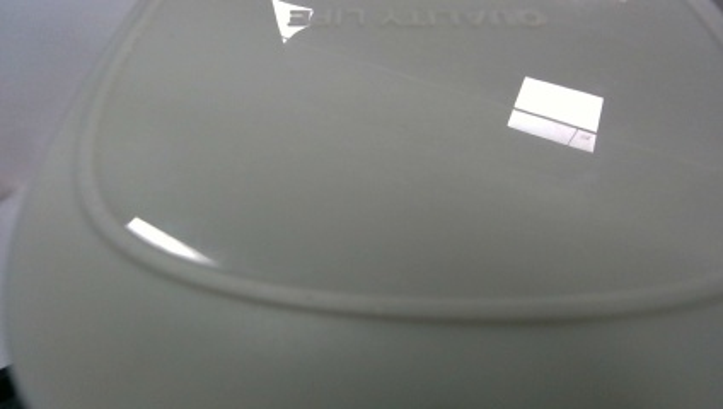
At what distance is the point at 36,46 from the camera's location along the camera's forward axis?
258 millimetres

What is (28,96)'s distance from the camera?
226mm

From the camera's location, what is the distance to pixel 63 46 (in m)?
0.256

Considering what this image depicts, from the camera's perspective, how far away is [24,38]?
0.264 meters

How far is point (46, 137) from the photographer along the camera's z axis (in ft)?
0.673

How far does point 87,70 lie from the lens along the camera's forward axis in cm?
23.9

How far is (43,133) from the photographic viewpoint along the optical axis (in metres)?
0.206

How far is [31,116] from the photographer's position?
21.5 centimetres

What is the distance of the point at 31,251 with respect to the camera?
19.1cm

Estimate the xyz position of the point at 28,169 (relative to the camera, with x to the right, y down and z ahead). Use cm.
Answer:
(-17.4, -1.8, 19.2)

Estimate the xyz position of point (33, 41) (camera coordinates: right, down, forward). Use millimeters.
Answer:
(-231, -115, 261)
